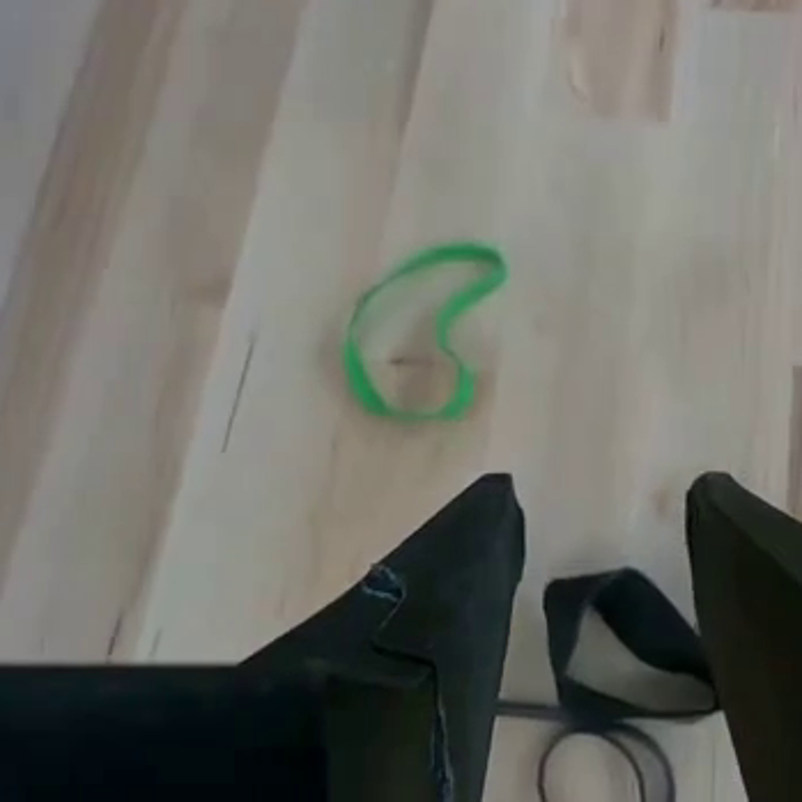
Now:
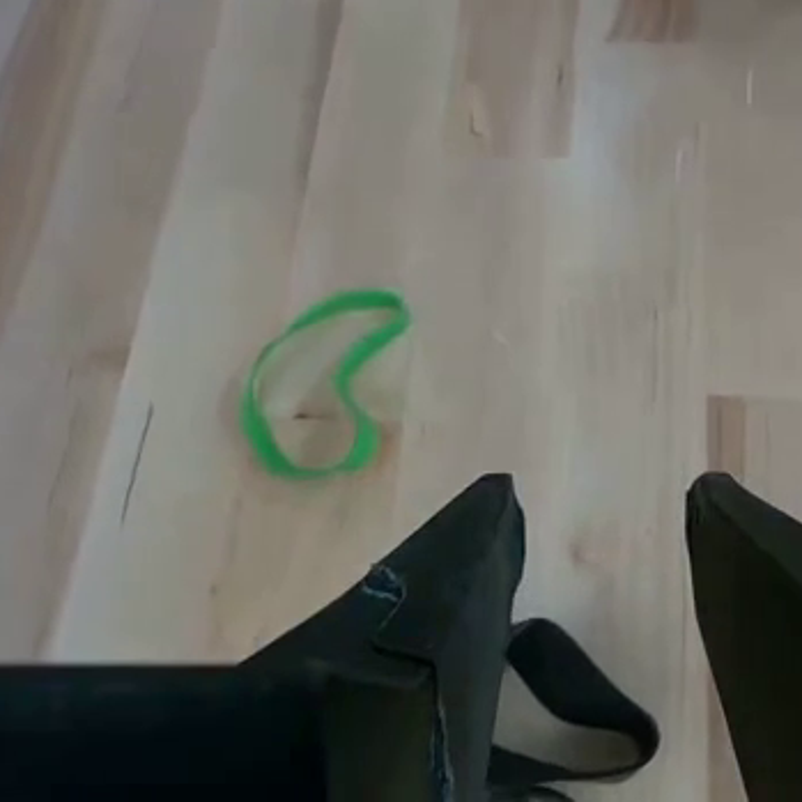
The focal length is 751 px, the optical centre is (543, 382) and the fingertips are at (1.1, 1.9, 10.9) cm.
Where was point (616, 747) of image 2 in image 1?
[691, 690]
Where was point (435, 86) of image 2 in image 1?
[535, 39]
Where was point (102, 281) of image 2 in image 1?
[203, 214]
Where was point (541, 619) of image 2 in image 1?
[627, 568]
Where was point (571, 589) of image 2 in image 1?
[655, 538]
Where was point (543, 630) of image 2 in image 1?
[629, 579]
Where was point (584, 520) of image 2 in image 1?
[668, 475]
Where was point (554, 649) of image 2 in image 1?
[638, 596]
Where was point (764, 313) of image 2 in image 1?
out of view
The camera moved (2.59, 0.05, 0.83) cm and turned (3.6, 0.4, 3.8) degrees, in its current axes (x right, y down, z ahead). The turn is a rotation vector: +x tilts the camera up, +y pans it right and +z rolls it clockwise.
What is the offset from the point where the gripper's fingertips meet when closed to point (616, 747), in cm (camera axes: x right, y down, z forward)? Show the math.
Same point in image 1: (691, 690)
Lens distortion: small
With the camera's turn undone = (691, 690) rotated by (-3.6, -0.4, -3.8) degrees = (712, 735)
Parallax in x = 712 - 616 = 96 px
Pixels from centre = 712 - 543 = 169 px
Depth = (focal length * move right - pixels from centre * move ahead) / parallax = (751 * 2.59 - 169 * 0.83) / 96 = (1945.09 - 140.27) / 96 = 1804.82 / 96 = 18.8 cm
Right of the camera = (x - centre x) * depth / focal length = (616 - 543) * 18.8 / 751 = 1.8 cm
Down from the camera = (y - centre y) * depth / focal length = (747 - 382) * 18.8 / 751 = 9.1 cm
From the fingertips = (right, down, depth) - fingertips = (1.8, 9.1, 18.8) - (1.1, 1.9, 10.9) = (0.7, 7.2, 7.9) cm
Would closing now pinch that exact spot? no
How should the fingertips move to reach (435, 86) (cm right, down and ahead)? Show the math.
Same point in image 1: (535, 39)
Lens distortion: small
With the camera's turn undone = (535, 39) rotated by (-3.6, -0.4, -3.8) degrees = (509, 96)
Parallax in x = 509 - 435 = 74 px
Pixels from centre = 509 - 543 = -34 px
Depth = (focal length * move right - pixels from centre * move ahead) / parallax = (751 * 2.59 - (-34) * 0.83) / 74 = (1945.09 - (-28.22)) / 74 = 1973.31 / 74 = 26.7 cm
Right of the camera = (x - centre x) * depth / focal length = (435 - 543) * 26.7 / 751 = -3.8 cm
Down from the camera = (y - centre y) * depth / focal length = (86 - 382) * 26.7 / 751 = -10.5 cm
From the fingertips = (right, down, depth) - fingertips = (-3.8, -10.5, 26.7) - (1.1, 1.9, 10.9) = (-4.9, -12.4, 15.8) cm
Would closing now pinch that exact spot? no
